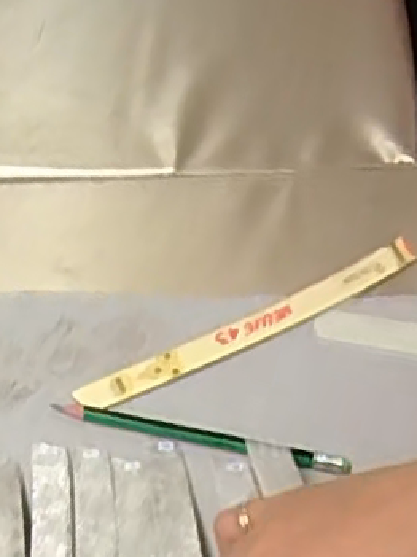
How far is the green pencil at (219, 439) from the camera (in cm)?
45.0
